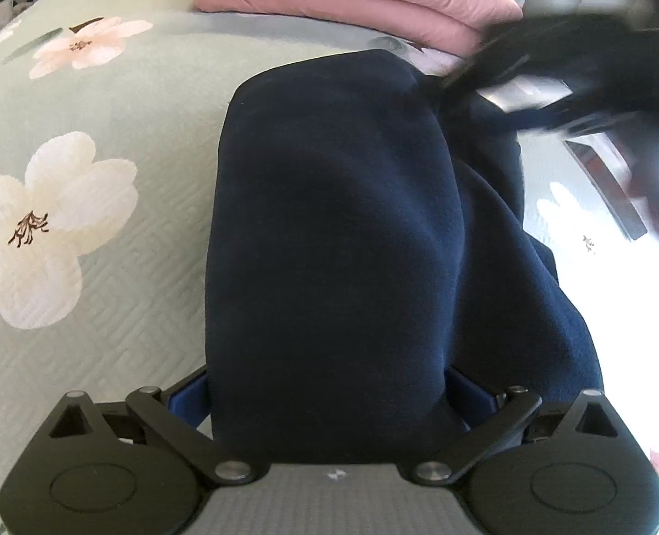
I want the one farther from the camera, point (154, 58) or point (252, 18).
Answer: point (252, 18)
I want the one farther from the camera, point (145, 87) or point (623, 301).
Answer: point (623, 301)
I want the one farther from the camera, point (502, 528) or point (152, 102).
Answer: point (152, 102)
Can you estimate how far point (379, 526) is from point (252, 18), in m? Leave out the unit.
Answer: 0.618
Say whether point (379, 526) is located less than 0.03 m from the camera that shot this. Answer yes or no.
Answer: no
